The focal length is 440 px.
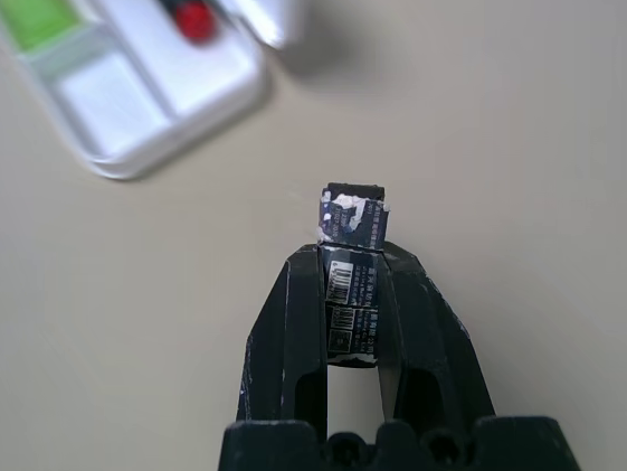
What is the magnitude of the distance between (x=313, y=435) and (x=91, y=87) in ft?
0.618

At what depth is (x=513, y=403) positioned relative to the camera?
0.177 meters

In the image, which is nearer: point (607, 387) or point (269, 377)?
point (269, 377)

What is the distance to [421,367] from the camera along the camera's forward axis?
0.079m

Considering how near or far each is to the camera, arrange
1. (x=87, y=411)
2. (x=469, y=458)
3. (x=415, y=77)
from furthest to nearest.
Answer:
1. (x=415, y=77)
2. (x=87, y=411)
3. (x=469, y=458)

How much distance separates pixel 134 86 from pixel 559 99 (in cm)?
19.8

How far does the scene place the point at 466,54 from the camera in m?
0.212

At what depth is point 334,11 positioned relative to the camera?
21.3 cm

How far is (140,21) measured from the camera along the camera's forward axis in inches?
7.88

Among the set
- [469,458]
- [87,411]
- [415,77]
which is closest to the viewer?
[469,458]

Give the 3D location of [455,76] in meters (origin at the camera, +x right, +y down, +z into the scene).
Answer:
(0.068, -0.076, 0.209)

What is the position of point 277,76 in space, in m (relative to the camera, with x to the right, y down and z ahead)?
(-0.017, -0.073, 0.203)

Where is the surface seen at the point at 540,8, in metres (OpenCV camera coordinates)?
(0.115, -0.115, 0.220)

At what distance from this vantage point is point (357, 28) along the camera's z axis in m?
0.211

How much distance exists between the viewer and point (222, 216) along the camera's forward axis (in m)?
0.187

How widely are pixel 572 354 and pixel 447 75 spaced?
5.35 inches

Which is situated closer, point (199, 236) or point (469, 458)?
point (469, 458)

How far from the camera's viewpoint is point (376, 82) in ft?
0.675

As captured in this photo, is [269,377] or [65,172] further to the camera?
[65,172]

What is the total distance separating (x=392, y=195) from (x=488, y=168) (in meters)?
0.047

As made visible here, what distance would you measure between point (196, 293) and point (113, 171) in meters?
0.063

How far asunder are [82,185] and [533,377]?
8.08 inches

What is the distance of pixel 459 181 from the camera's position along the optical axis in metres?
0.197
